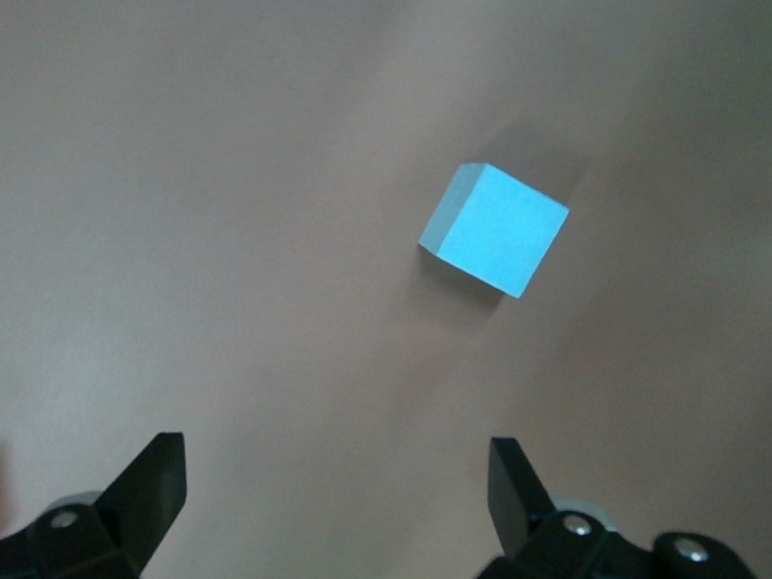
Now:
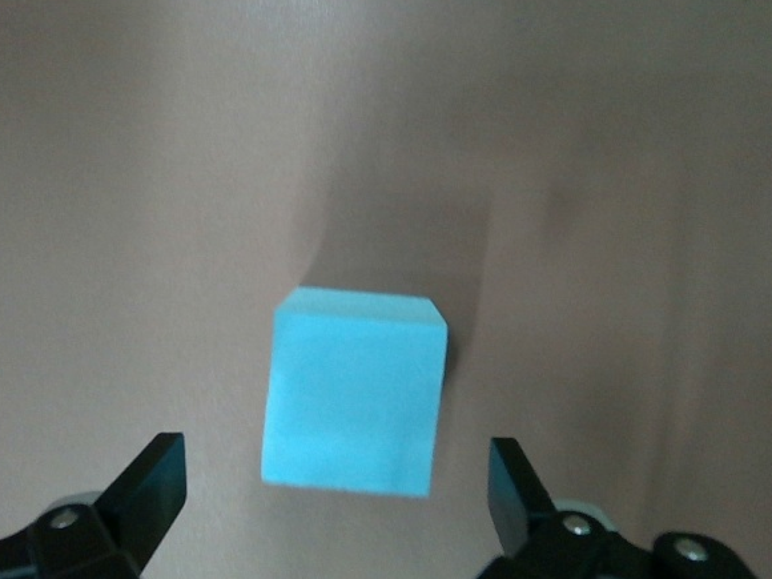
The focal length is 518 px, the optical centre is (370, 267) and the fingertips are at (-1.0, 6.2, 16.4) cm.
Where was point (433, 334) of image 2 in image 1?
[560, 211]
